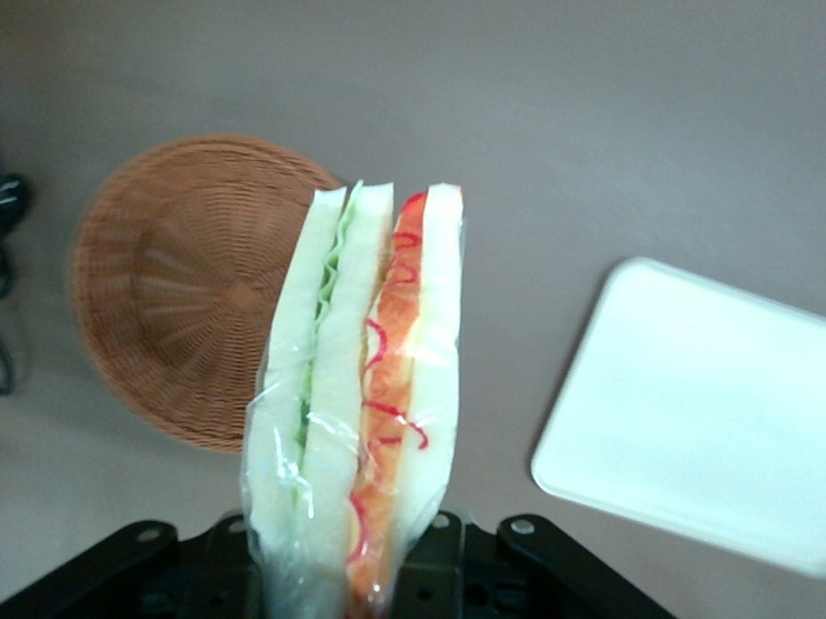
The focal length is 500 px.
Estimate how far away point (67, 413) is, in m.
0.54
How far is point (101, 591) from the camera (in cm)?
9.3
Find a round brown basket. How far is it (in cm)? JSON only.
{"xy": [187, 237], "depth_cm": 49.0}
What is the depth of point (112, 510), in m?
0.56
